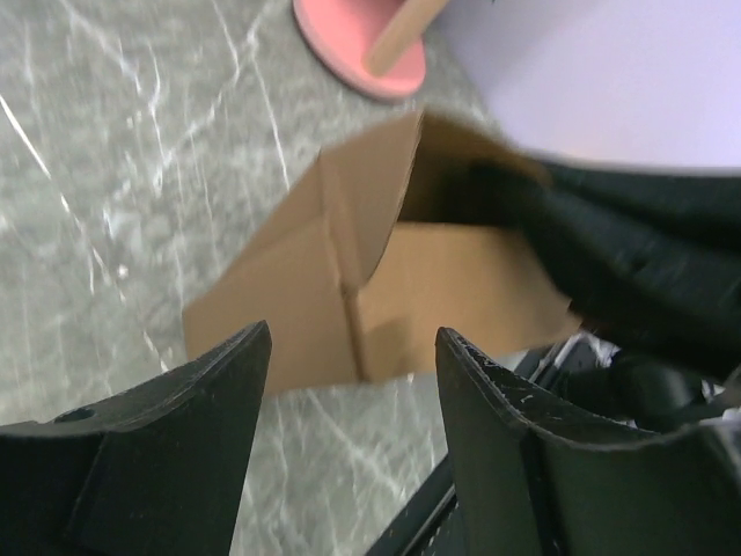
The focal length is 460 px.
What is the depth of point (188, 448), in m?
0.086
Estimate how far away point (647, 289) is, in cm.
14.8
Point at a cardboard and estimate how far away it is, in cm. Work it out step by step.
Position in the image: (353, 272)
Edge pixels: (340, 144), (391, 378)
Span in pixels = sqrt((391 - 340)**2 + (378 - 144)**2) = 239 px
Actual span ~ 8.4 cm
Depth = focal length * actual span / span in pixels = 460 * 8.4 / 239 = 16.2 cm
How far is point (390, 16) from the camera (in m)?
0.567
